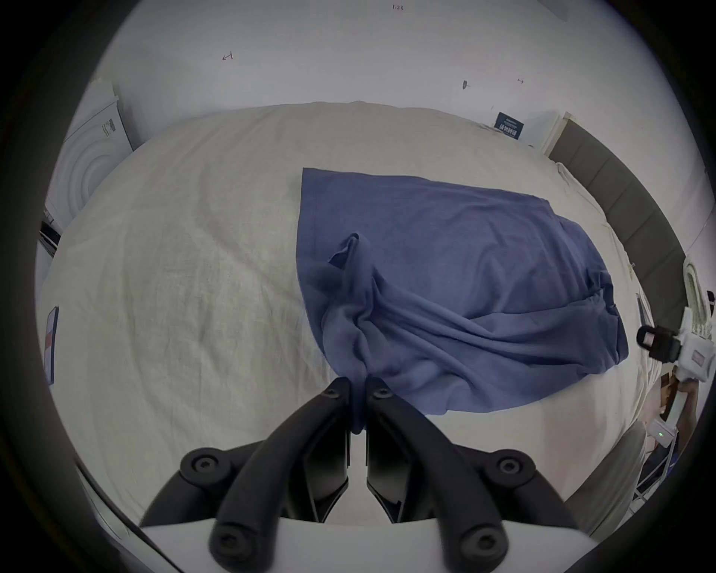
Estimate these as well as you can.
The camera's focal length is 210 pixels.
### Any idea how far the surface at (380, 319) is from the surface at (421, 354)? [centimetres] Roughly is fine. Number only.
4

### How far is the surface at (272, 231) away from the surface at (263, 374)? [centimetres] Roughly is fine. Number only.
15

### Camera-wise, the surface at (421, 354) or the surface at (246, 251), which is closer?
surface at (421, 354)

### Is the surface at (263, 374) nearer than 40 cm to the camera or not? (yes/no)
yes

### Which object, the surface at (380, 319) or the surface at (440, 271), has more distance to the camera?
surface at (440, 271)

